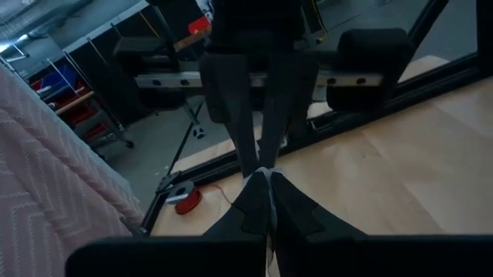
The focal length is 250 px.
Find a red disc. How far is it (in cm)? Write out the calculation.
Pixel: (189, 203)
Edges: (177, 213), (199, 192)
Size in the image = sqrt((199 - 177)**2 + (213 - 192)**2) = 30 px
Physical size ~ 6.3 cm
Depth = focal length * physical size / size in the image = 250 * 6.3 / 30 = 52.5 cm
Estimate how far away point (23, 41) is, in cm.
415.2
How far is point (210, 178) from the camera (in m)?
0.561
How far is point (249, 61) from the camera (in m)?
0.162
